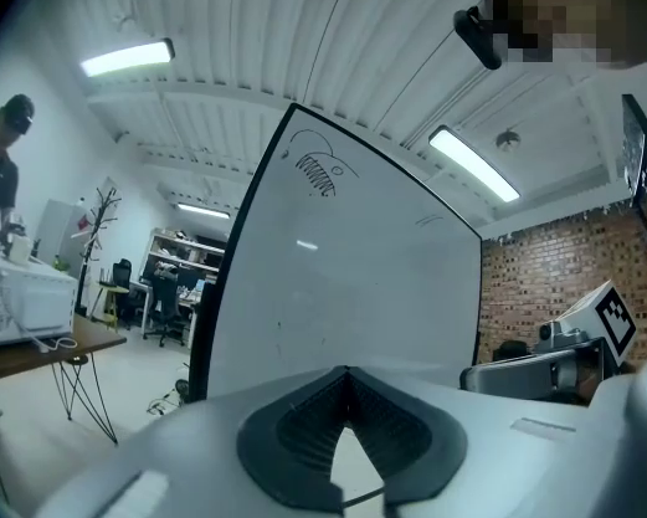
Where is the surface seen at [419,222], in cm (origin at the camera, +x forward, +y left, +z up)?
(65.5, -35.9, 14.4)

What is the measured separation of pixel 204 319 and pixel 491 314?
9.373 ft

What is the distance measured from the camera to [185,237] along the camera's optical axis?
3.616 meters

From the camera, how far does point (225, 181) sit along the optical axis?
2.963 meters

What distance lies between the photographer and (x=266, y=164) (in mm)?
445

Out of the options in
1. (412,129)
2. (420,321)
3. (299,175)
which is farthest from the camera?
(412,129)

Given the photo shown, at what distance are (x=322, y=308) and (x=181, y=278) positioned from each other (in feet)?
10.471

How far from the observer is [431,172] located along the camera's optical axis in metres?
1.830

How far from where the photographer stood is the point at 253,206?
421 mm

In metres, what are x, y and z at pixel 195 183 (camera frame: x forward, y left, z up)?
(3.112, 2.372, 1.422)

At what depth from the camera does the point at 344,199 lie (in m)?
0.526

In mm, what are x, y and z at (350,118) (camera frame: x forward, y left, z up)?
(1635, -232, 1393)

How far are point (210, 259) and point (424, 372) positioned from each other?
13.569 feet

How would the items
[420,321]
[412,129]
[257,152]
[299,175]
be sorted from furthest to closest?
[257,152] > [412,129] > [420,321] > [299,175]

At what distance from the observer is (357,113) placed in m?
1.558

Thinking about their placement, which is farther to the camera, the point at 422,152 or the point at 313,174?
the point at 422,152

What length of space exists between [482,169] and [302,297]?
183.4 cm

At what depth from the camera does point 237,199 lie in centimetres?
351.3

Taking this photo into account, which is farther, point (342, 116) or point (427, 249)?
point (342, 116)

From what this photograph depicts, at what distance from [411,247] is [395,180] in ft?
0.829

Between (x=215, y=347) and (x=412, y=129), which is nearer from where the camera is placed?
(x=215, y=347)

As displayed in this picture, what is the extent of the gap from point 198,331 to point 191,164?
338.7 cm

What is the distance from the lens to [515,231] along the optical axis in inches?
67.24
